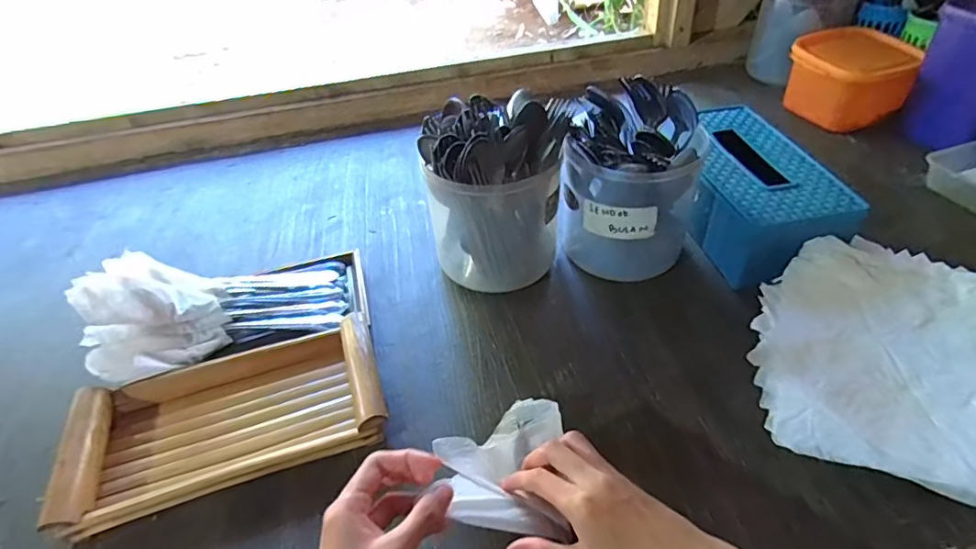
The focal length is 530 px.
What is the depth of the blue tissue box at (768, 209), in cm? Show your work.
Edges: (744, 105), (744, 288)
Physical span ≈ 20.6 cm
Apparent span = 288 - 105 = 183 px
Depth = focal length × physical span / apparent span = 530 × 20.6 / 183 = 59.7 cm
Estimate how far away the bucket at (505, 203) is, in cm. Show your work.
Edges: (516, 90), (515, 291)
Physical span ≈ 21.1 cm
Apparent span = √((516 - 515)² + (291 - 90)²) = 201 px
Depth = focal length × physical span / apparent span = 530 × 21.1 / 201 = 55.6 cm
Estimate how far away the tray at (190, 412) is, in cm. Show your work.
Edges: (50, 478), (378, 370)
Physical span ≈ 29.5 cm
Apparent span = √((378 - 50)² + (478 - 370)²) = 345 px
Depth = focal length × physical span / apparent span = 530 × 29.5 / 345 = 45.3 cm
